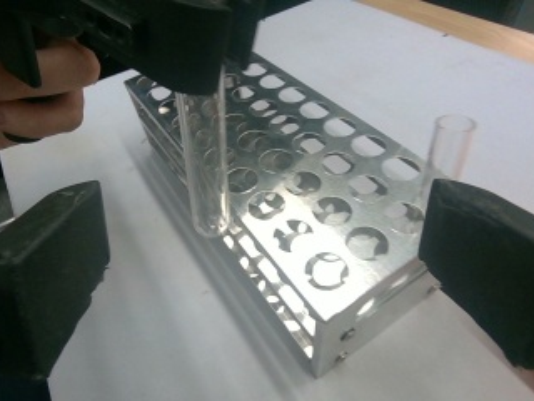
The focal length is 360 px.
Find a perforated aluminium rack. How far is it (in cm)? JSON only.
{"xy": [322, 236], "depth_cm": 16.7}
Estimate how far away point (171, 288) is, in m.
0.242
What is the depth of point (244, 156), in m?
0.210
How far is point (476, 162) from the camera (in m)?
0.283
